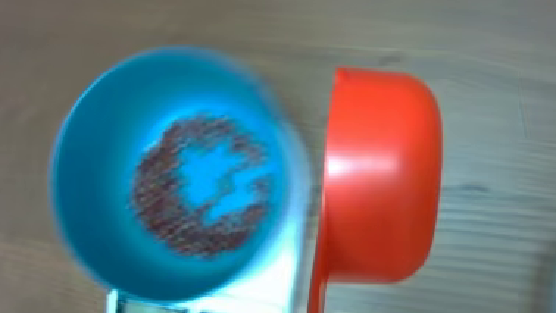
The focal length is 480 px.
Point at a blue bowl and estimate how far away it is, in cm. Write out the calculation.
Location: (174, 83)
Opposite edges: (169, 47), (169, 301)
Apparent span = 301 − 47 = 254 px
Physical span ≈ 16.8 cm
Distance from the camera = focal length × physical span / apparent span = 480 × 16.8 / 254 = 31.7 cm
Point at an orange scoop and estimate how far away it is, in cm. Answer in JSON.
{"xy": [383, 128], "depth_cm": 10.5}
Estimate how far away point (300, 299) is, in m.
0.394
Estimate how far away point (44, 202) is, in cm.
43.7
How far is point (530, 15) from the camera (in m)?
0.380
